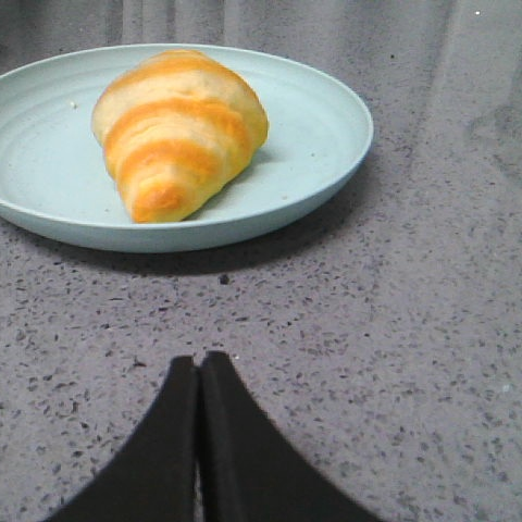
[request] Answer left or right: which side of the pale green plate at pixel column 16, row 152 is the hand on in the photo?
[reply] right
[request] Hey, if I nudge the gripper 8.5 inches forward, are the fingertips going to end up short of the bread?
[reply] no
[request] Which way along the image's horizontal axis does the bread need to go to meet the pale green plate at pixel column 16, row 152? Reply with left or right.
[reply] left
